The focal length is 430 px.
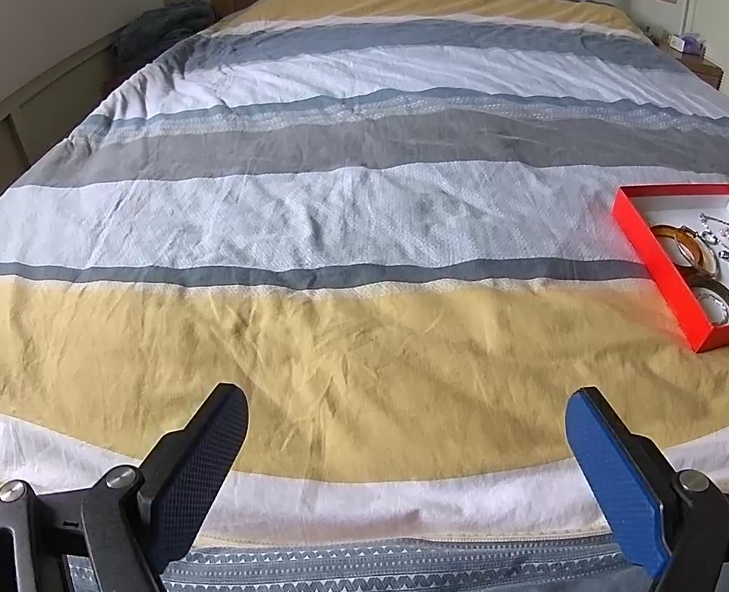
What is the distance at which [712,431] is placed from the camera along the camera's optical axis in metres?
0.241

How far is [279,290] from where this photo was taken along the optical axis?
0.384 m

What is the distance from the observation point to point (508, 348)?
316mm

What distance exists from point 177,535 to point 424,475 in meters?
0.211

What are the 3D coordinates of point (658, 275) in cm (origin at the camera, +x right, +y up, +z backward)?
(28.0, 1.6, -34.2)

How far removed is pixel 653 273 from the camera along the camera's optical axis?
0.351 metres

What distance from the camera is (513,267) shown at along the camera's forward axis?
37.5cm

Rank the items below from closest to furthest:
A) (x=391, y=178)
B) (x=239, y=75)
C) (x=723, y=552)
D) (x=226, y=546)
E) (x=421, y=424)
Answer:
(x=723, y=552), (x=226, y=546), (x=421, y=424), (x=391, y=178), (x=239, y=75)

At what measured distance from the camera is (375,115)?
0.625 m

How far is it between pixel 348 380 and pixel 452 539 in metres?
0.136

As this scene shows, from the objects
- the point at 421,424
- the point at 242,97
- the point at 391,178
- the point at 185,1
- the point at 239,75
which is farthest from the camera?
the point at 185,1

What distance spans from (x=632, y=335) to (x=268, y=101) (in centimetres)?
69.8

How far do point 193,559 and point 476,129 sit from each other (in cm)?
59.2

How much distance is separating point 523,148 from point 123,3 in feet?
6.652

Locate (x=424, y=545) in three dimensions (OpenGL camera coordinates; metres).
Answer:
(0.030, -0.143, -0.215)

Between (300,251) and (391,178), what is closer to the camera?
(300,251)

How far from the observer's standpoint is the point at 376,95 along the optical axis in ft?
2.245

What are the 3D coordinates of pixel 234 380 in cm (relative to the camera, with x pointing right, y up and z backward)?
(-10.2, -6.6, -32.3)

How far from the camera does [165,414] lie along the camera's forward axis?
30.3cm

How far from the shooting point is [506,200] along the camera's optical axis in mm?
448

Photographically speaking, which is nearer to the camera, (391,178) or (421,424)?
(421,424)

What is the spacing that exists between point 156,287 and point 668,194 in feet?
1.889

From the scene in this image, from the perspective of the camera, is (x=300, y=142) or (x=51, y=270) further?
(x=300, y=142)
